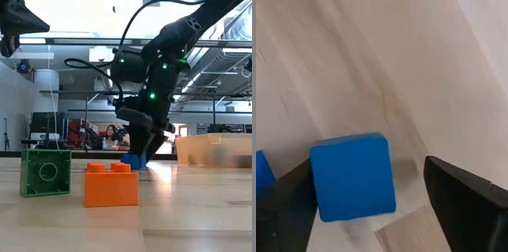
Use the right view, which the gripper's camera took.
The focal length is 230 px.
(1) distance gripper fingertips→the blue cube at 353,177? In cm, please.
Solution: Around 2.5 cm.
